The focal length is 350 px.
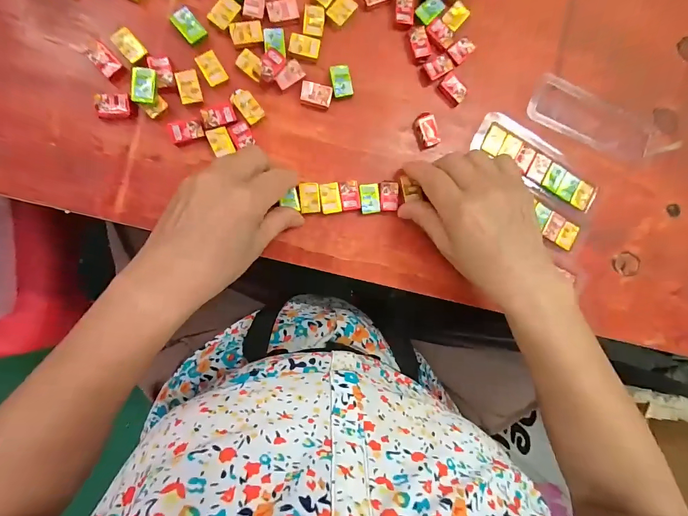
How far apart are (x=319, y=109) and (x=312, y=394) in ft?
0.750

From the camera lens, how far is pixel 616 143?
0.340 meters

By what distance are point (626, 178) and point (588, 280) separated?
0.110m

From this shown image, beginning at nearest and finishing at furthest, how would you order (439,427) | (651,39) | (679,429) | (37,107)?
(439,427)
(37,107)
(651,39)
(679,429)

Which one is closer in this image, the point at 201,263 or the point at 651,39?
the point at 201,263

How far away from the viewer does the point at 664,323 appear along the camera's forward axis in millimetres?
359

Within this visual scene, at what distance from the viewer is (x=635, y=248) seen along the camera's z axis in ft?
1.153

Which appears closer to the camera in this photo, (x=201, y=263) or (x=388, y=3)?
(x=201, y=263)

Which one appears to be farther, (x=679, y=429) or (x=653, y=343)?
(x=679, y=429)

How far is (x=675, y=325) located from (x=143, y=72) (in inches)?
21.63

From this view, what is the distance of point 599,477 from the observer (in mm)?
265

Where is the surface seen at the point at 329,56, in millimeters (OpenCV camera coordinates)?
(-12, -173, 296)

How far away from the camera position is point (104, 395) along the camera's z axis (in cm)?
21.9

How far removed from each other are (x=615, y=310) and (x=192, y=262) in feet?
1.288

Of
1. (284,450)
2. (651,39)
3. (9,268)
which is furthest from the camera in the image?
(9,268)

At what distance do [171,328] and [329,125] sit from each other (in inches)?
8.08

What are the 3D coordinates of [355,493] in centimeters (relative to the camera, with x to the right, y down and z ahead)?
(0.6, 12.2, 18.0)

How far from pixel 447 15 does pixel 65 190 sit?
35.3 centimetres

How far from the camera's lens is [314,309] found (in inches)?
15.17

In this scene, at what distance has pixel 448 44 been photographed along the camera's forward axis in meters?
0.309

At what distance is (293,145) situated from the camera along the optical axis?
0.294m

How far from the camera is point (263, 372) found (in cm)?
27.0

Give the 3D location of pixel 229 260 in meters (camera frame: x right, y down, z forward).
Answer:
(-0.074, 0.002, 0.224)
